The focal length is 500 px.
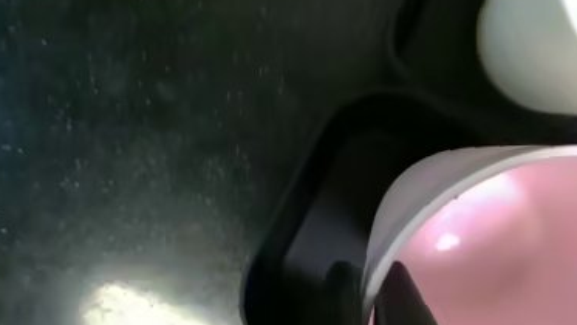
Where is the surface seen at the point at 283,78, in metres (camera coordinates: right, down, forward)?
(-0.001, -0.031, 0.184)

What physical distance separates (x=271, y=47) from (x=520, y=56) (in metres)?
0.088

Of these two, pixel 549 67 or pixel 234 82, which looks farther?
pixel 234 82

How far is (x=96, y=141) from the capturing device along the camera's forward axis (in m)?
0.183

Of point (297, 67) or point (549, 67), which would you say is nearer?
point (549, 67)

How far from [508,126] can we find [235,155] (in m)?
0.102

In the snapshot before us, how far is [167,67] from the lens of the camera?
18.4 centimetres

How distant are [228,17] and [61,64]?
0.061 metres

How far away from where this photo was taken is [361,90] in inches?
7.20

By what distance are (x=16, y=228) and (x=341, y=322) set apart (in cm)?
14.3

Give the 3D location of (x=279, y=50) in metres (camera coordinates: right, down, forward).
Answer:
(-0.003, -0.041, 0.184)

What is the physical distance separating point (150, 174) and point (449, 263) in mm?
107

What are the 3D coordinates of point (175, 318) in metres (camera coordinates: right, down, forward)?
(-0.038, 0.053, 0.180)

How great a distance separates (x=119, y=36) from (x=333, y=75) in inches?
3.07

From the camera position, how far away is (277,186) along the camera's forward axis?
0.182m

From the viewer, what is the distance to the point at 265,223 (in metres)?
0.181

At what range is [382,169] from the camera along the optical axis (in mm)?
181

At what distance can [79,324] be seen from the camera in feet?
0.593

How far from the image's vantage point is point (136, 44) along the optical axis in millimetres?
185

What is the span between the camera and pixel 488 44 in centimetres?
16.3

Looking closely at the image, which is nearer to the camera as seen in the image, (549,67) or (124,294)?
(549,67)
